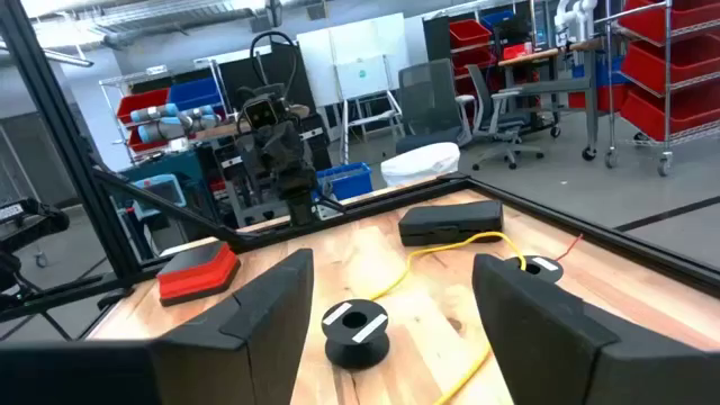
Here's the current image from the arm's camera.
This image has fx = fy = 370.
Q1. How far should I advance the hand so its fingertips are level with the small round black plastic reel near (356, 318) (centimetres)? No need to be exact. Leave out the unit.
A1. 22

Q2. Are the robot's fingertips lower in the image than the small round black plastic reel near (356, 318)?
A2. no

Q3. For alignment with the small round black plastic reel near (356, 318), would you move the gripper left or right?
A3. left

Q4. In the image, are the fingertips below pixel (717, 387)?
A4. no

